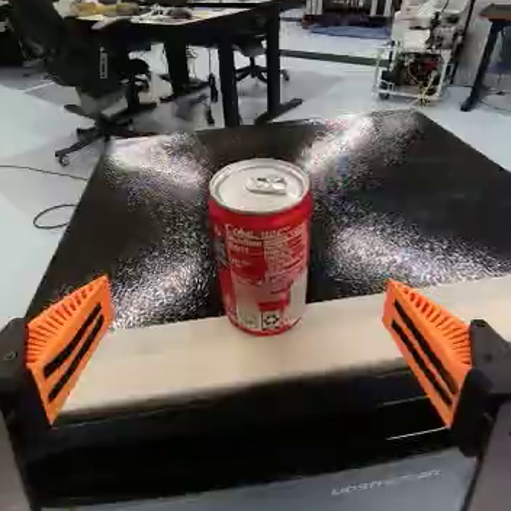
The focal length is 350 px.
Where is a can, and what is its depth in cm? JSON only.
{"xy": [259, 196], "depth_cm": 18.0}
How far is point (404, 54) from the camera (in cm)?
262.5
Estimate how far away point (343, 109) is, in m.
2.727
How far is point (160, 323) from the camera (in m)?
0.246
